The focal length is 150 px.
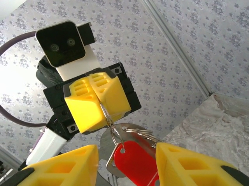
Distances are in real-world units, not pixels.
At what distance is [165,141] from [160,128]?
0.108 m

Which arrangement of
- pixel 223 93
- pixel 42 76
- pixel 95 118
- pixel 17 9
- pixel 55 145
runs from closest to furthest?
pixel 95 118, pixel 42 76, pixel 55 145, pixel 17 9, pixel 223 93

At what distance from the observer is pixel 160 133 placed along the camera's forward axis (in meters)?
0.902

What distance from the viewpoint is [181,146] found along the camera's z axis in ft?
2.311

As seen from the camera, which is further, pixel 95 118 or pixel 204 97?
pixel 204 97

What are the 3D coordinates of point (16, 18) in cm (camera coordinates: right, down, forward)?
(-47.3, -32.8, 65.7)

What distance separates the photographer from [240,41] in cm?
50.2

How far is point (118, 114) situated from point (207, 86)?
88.6 cm

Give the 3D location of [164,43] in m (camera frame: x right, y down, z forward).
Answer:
(0.208, -0.266, 0.809)

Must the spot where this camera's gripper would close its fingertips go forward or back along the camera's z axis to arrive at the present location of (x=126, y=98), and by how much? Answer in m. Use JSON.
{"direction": "forward", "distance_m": 0.044}

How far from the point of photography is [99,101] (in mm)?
113

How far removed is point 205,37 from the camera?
0.620 m

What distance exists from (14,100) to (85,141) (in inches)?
15.61

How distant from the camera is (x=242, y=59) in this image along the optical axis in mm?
547

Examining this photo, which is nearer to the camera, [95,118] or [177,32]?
[95,118]

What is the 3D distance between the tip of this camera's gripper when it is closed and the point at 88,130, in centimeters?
4.6

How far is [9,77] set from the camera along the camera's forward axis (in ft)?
2.269

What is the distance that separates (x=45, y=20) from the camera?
68.2 cm

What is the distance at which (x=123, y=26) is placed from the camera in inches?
29.72

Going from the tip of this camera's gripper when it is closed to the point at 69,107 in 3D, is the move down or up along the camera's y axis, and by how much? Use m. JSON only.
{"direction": "up", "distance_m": 0.024}

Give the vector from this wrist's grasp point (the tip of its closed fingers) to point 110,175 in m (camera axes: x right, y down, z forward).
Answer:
(-0.083, 0.448, 0.791)

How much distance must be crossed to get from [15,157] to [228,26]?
42.60 inches

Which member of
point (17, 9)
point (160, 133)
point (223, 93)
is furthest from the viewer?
point (160, 133)

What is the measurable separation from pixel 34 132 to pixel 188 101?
33.78 inches

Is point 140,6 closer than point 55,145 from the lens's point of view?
No

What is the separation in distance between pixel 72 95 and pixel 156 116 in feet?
2.599

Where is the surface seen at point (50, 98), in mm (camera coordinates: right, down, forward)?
(-85, 6, 171)
